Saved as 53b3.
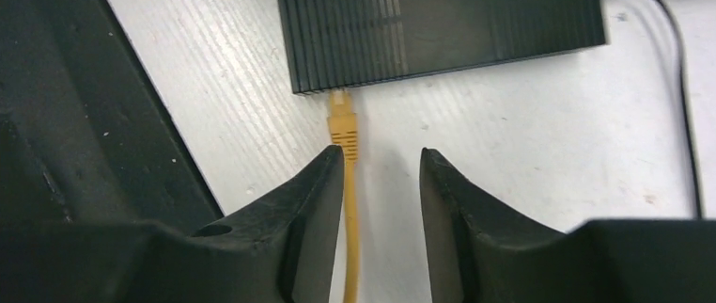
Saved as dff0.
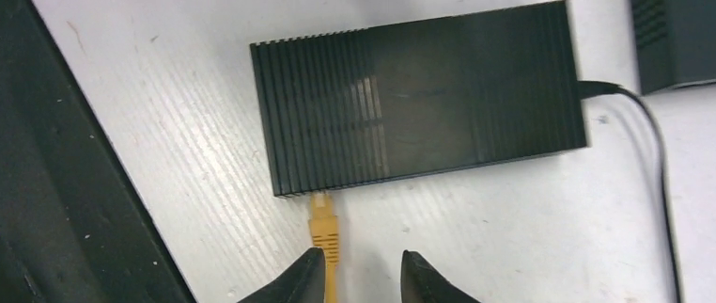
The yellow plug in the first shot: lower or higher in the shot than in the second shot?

higher

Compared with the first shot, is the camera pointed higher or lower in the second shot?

higher

